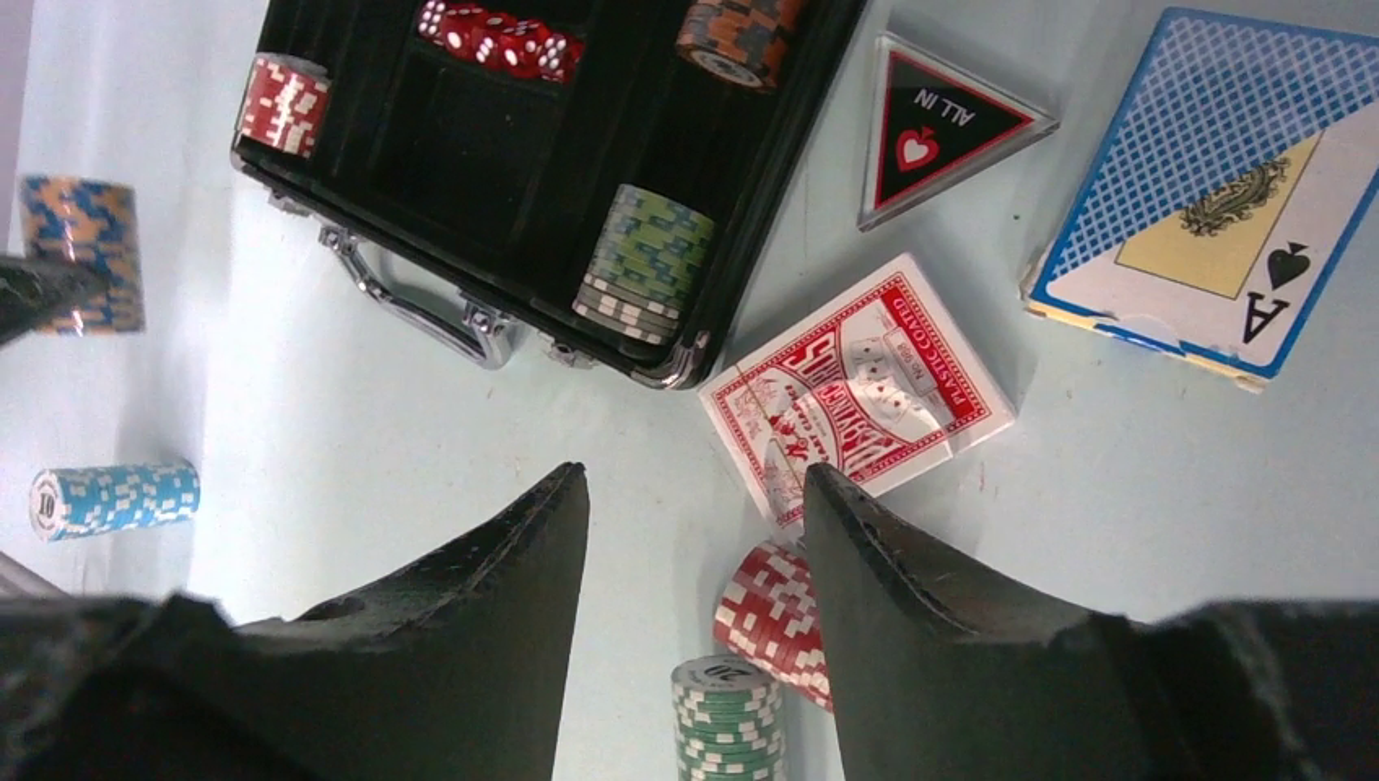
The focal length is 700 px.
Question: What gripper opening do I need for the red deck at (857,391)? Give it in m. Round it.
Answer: Something like 0.09 metres.

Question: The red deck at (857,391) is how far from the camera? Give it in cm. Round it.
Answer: Roughly 23 centimetres.

